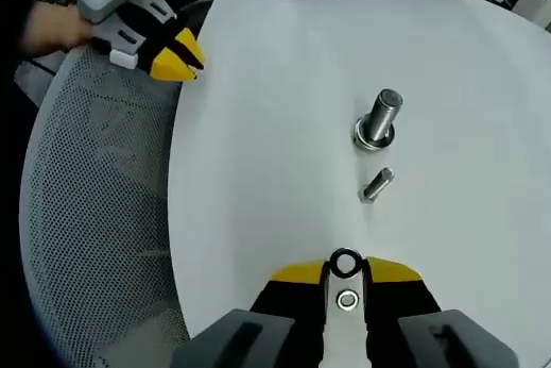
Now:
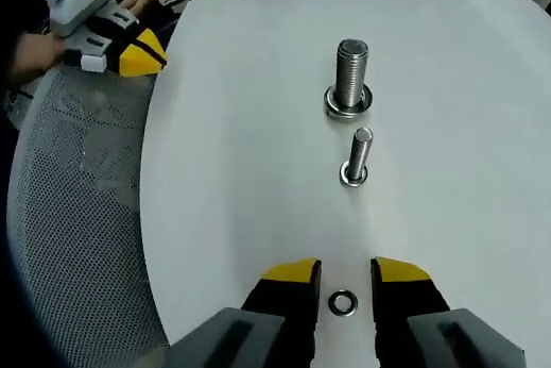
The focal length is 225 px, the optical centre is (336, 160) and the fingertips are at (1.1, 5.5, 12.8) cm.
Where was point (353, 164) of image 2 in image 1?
[371, 189]
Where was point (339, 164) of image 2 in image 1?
[358, 186]
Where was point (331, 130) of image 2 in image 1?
[355, 155]
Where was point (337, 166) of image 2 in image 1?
[356, 187]
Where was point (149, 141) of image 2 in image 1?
[178, 139]
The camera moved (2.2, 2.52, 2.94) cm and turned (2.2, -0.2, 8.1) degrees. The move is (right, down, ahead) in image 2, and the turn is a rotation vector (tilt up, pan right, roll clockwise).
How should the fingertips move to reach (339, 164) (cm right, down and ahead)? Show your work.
Match in image 1: (358, 186)
Lens distortion: small
Corrected for the turn = (358, 186) rotated by (-2.2, 0.2, -8.1) degrees = (363, 191)
Parallax in y = 191 - 164 = 27 px
Pixels from centre = 191 - 160 = 31 px
Depth = (focal length · move down - pixels from centre · move ahead) / parallax = (225 · 2.52 - 31 · 2.94) / 27 = (567 - 91.14) / 27 = 475.86 / 27 = 17.6 cm
Right of the camera = (x - centre x) · depth / focal length = (339 - 336) · 17.6 / 225 = 0.2 cm
Down from the camera = (y - centre y) · depth / focal length = (164 - 160) · 17.6 / 225 = 0.3 cm
Offset = (right, down, depth) - fingertips = (0.2, 0.3, 17.6) - (1.1, 5.5, 12.8) = (-0.9, -5.2, 4.8) cm
Between the fingers? no
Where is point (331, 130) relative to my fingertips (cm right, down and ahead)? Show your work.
Match in image 1: (355, 155)
Lens distortion: small
Corrected for the turn = (355, 155) rotated by (-2.2, 0.2, -8.1) degrees = (355, 161)
Parallax in y = 161 - 130 = 31 px
Pixels from centre = 161 - 160 = 1 px
Depth = (focal length · move down - pixels from centre · move ahead) / parallax = (225 · 2.52 - 1 · 2.94) / 31 = (567 - 2.94) / 31 = 564.06 / 31 = 18.2 cm
Right of the camera = (x - centre x) · depth / focal length = (331 - 336) · 18.2 / 225 = -0.4 cm
Down from the camera = (y - centre y) · depth / focal length = (130 - 160) · 18.2 / 225 = -2.4 cm
Offset = (right, down, depth) - fingertips = (-0.4, -2.4, 18.2) - (1.1, 5.5, 12.8) = (-1.5, -7.9, 5.4) cm
Between the fingers? no
